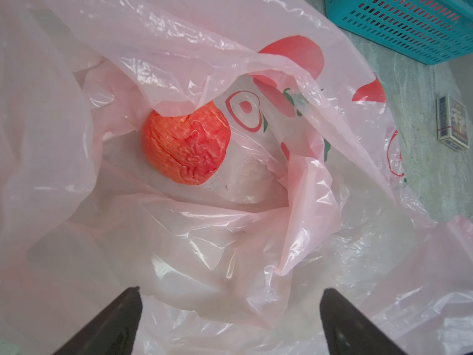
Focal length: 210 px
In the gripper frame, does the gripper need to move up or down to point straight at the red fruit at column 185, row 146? Up.
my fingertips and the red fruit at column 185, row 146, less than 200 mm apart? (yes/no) Yes.
